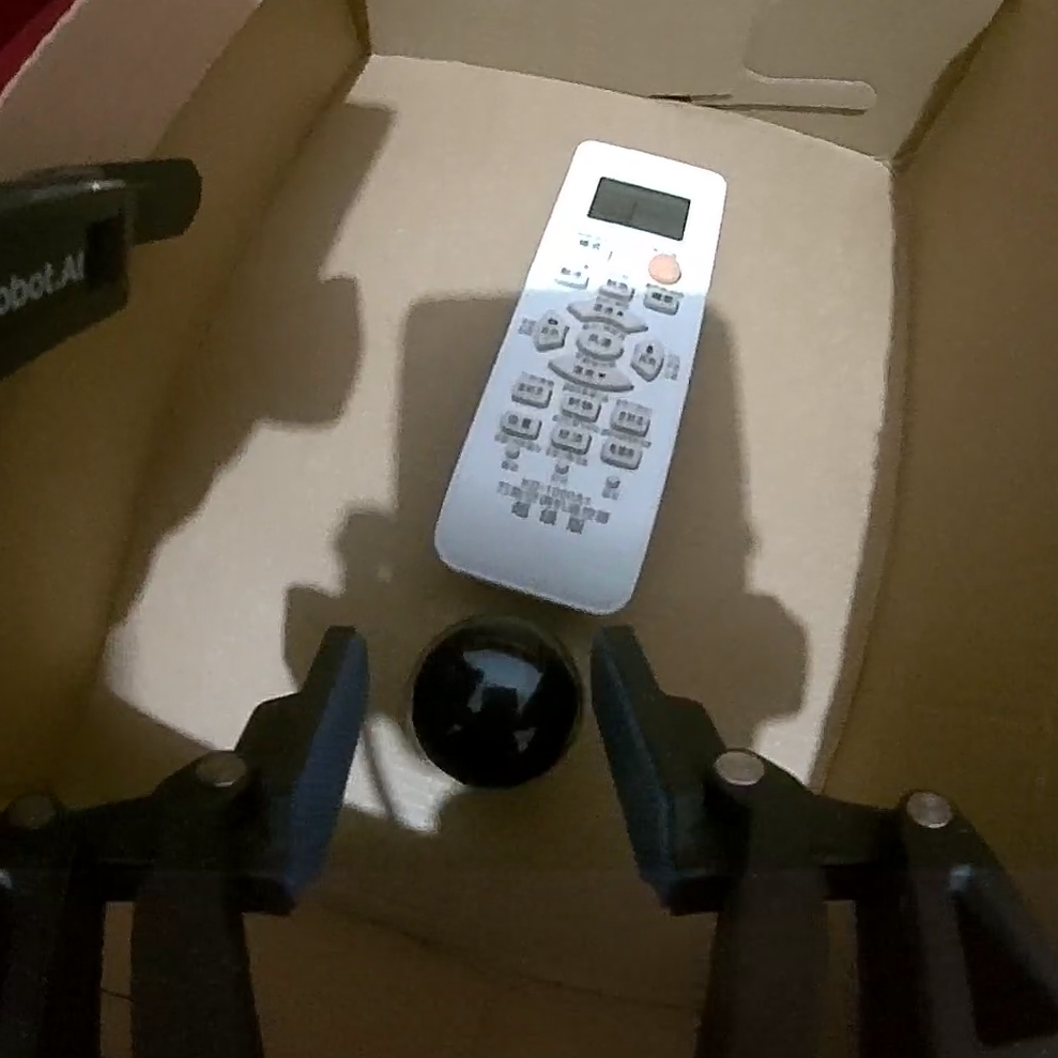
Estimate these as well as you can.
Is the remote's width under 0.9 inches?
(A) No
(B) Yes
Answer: (A)
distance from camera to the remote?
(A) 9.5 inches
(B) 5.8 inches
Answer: (B)
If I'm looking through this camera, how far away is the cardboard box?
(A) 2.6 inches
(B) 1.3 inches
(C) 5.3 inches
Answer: (C)
